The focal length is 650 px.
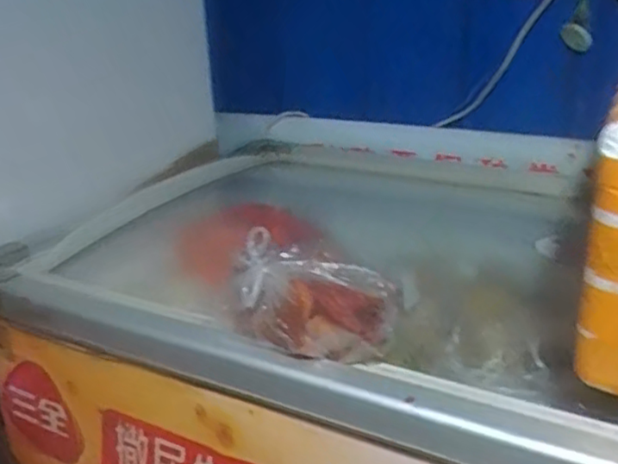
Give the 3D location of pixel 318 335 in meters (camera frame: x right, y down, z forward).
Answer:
(0.010, 0.106, 0.667)

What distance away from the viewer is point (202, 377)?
0.73 meters

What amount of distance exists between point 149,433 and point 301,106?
89.4 cm

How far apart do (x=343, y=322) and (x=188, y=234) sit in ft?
1.74

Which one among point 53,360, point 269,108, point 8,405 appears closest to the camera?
point 53,360

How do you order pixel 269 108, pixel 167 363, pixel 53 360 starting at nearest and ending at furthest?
pixel 167 363 < pixel 53 360 < pixel 269 108

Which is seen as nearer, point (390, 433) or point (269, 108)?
point (390, 433)

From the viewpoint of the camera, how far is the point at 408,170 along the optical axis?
1.48 meters

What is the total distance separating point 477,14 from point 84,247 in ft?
3.10

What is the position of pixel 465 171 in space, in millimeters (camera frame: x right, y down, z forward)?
(358, -139, 1482)

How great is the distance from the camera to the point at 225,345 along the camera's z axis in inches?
28.51

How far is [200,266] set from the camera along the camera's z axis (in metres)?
1.13

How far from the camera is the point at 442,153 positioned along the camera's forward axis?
1.49 m

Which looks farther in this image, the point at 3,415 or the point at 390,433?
the point at 3,415

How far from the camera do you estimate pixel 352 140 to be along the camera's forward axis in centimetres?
153.0

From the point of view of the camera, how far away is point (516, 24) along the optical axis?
132.3cm

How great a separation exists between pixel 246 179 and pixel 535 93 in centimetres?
65.4

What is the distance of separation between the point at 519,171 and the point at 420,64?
0.35 m

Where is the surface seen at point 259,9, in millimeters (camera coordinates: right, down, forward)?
(-92, -418, 1217)

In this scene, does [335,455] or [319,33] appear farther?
[319,33]

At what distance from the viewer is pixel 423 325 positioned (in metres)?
1.21

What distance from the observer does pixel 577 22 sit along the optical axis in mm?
1309

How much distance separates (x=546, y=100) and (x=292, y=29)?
56.9 cm
